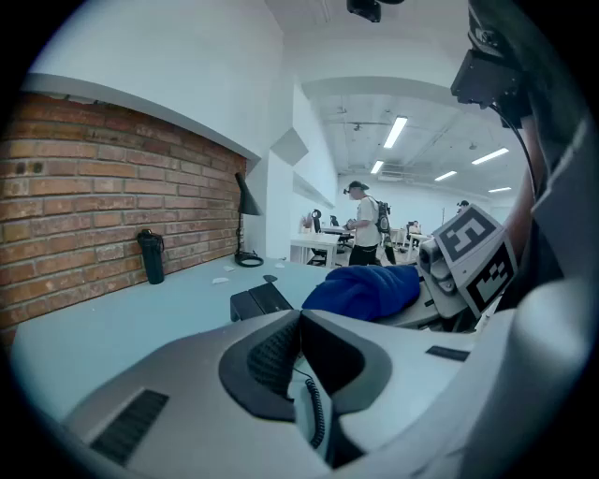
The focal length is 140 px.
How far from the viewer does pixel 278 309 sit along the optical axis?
0.304 metres

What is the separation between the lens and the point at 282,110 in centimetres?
78.0

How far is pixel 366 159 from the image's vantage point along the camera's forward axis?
4.055 metres

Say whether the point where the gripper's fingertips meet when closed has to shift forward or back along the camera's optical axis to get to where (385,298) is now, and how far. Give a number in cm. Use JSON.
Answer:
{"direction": "forward", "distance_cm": 1.9}

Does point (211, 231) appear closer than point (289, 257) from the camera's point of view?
Yes

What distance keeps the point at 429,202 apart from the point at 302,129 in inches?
218.94

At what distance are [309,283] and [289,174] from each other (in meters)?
0.925

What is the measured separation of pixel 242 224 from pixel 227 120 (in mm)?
657

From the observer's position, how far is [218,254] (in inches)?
30.86

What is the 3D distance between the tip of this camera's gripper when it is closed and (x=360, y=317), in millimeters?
69

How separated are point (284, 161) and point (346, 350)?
118.5 cm

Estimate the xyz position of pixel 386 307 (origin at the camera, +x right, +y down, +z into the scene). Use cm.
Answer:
(9.2, 7.4, 12.8)

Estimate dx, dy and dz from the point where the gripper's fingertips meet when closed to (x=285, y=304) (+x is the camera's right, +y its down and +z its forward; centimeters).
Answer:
(-4.2, 11.0, 21.5)

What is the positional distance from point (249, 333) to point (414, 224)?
18.423ft

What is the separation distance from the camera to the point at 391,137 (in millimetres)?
2552

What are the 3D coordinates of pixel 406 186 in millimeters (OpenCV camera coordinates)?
(3785, -1823, 4168)

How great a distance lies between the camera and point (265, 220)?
92.2 cm

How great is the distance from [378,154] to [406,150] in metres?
0.846

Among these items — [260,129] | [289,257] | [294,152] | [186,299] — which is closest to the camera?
[186,299]

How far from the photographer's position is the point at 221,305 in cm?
37.9

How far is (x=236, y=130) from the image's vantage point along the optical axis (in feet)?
2.004

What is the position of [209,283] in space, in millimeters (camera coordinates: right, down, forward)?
(-364, 182, 497)

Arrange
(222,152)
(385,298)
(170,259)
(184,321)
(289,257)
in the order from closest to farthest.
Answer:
(385,298) < (184,321) < (170,259) < (222,152) < (289,257)

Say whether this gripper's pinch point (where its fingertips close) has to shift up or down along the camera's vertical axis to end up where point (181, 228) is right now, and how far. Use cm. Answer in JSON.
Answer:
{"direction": "up", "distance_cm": 9.6}

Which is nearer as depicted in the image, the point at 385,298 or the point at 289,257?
the point at 385,298

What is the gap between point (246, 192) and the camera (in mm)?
726

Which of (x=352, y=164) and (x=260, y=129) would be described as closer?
(x=260, y=129)
